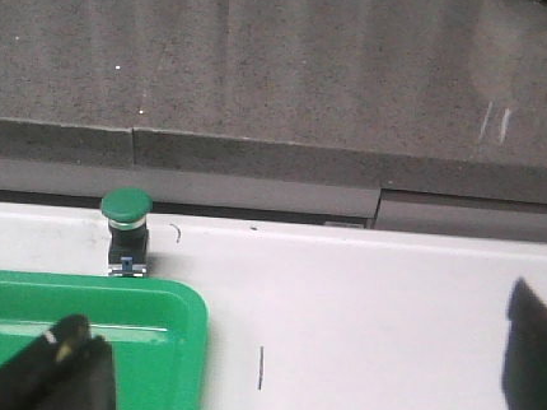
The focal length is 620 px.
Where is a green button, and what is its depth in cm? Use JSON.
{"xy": [124, 205], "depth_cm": 48.3}
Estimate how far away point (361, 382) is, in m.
0.46
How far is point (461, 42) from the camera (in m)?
0.77
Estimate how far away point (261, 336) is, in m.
0.49
